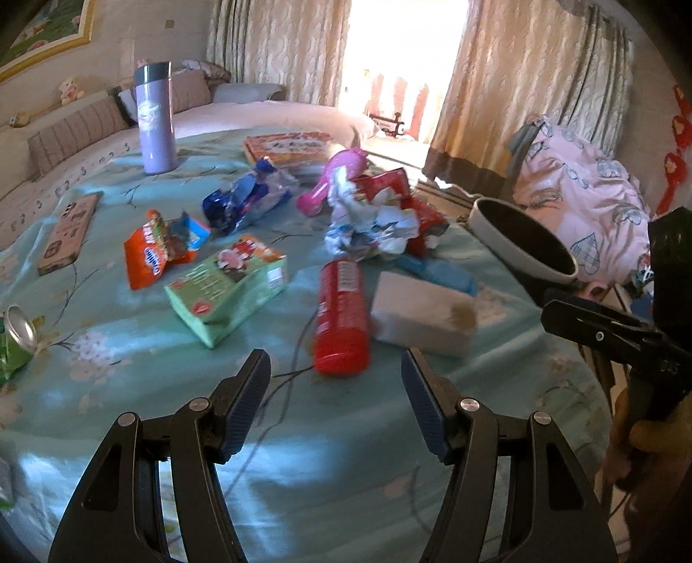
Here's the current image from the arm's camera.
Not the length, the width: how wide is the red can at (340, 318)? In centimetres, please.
3.4 centimetres
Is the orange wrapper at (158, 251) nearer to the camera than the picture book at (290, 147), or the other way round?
The orange wrapper
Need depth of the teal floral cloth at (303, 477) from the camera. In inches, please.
4.6 inches
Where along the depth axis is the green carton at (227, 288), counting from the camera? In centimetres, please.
17.2 centimetres
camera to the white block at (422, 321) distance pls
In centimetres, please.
17.0 centimetres
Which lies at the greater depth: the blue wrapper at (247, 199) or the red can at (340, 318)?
The blue wrapper
